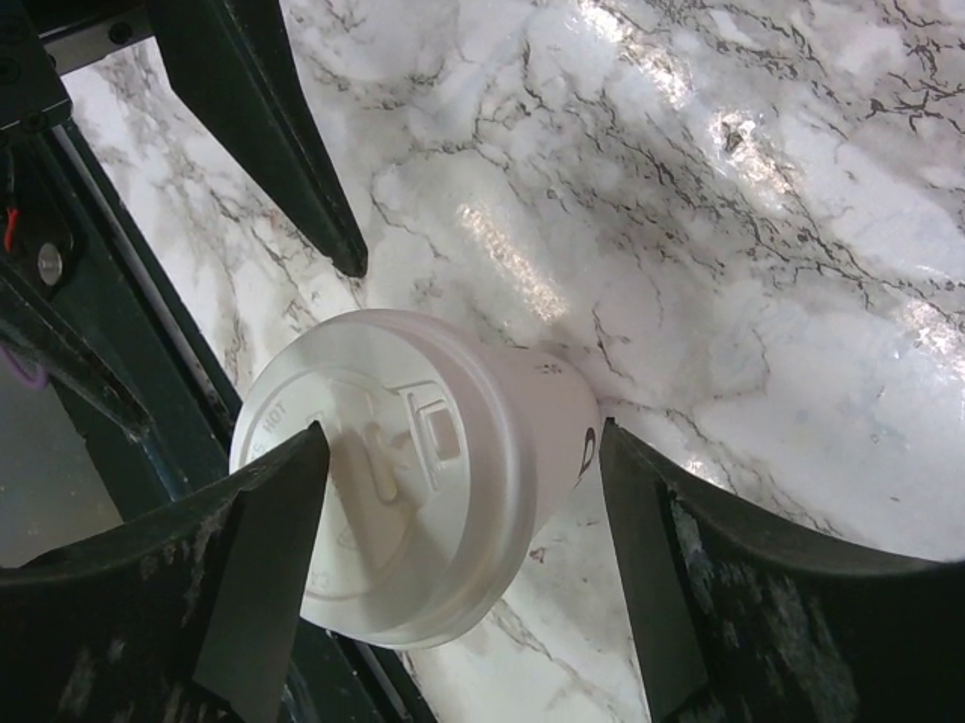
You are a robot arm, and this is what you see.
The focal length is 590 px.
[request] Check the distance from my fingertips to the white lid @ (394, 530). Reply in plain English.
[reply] Straight-line range from the fingertips to the white lid: 2.7 centimeters.
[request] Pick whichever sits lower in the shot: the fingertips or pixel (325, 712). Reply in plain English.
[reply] Pixel (325, 712) is lower in the shot.
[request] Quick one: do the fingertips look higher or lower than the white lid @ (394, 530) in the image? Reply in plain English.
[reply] The fingertips are higher in the image.
